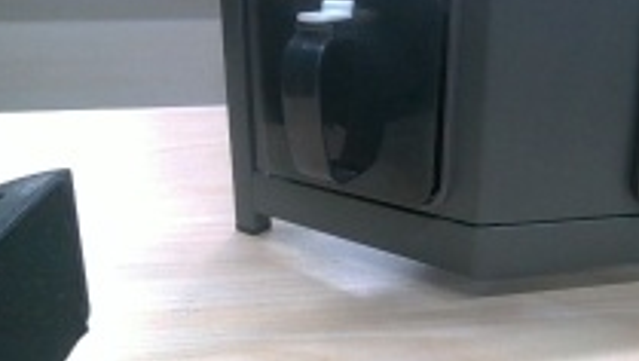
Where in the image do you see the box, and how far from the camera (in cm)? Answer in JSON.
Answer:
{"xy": [606, 68], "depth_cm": 20.7}

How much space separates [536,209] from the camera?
0.715 ft

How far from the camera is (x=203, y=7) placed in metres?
1.539

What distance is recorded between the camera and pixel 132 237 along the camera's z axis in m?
0.290

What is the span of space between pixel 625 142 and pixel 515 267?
0.055 metres

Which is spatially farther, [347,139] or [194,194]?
[194,194]

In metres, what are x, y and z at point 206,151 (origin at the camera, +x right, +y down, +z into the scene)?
(-0.071, -0.019, 0.419)

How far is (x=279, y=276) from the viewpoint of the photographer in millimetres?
255

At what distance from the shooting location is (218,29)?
5.118 feet

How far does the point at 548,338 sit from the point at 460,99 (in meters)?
0.082

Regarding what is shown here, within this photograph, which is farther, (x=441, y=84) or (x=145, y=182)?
(x=145, y=182)

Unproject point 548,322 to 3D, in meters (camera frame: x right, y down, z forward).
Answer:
(0.077, 0.047, 0.223)

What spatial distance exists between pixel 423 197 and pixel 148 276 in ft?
0.359

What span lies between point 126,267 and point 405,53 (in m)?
0.137

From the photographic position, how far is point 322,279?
0.253m

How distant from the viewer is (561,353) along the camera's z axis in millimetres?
204

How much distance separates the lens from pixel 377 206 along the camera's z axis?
0.778ft

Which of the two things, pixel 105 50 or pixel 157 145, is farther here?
pixel 105 50
